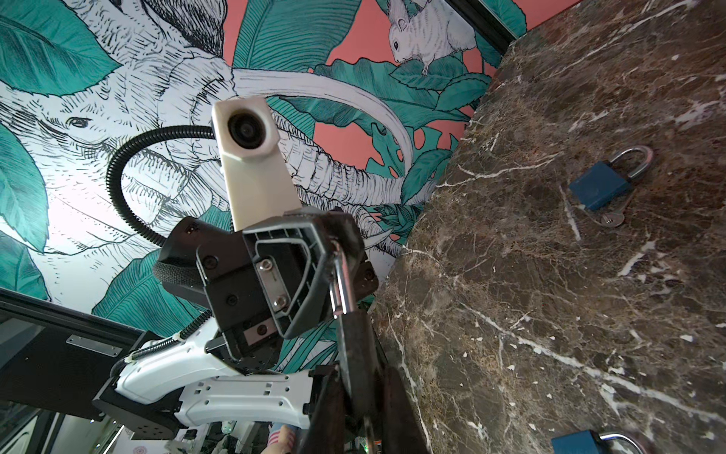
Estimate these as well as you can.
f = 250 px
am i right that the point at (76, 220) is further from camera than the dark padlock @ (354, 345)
yes
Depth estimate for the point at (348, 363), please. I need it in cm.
The camera is 8.1 cm from the point at (348, 363).
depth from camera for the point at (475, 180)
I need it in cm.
Approximately 50.1 cm.
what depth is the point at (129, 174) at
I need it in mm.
Its depth is about 537 mm.
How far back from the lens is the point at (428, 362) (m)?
It's 0.413 m away.
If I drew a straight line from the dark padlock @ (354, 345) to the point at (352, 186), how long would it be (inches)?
Around 23.0 in.
